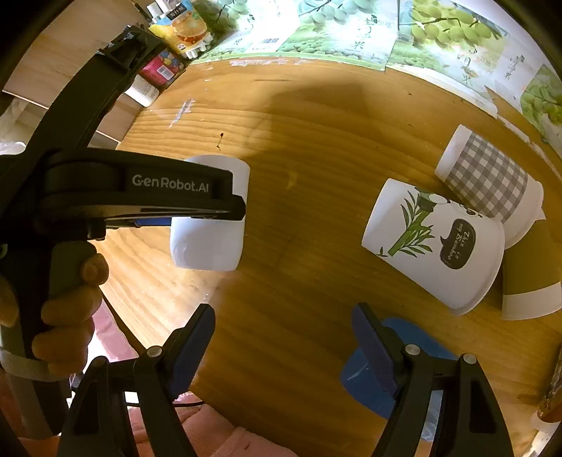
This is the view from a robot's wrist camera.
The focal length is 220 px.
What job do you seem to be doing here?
I seem to be picking up or arranging cups on a table.
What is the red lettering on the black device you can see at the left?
The lettering is white, not red.
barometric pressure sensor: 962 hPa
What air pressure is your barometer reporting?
My barometer is reporting 962 hPa.
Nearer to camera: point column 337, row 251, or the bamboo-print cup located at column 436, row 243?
bamboo-print cup located at column 436, row 243
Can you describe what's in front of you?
I see a wooden table with several cups lying on their sides towards the right, including a leaf-print one, a checked one and a blue one. A white cup-like object stands on the left behind a black device marked GenRobot, which a hand is holding. A leaf-patterned covering runs along the far edge of the table, with some colourful packages in the far left corner.
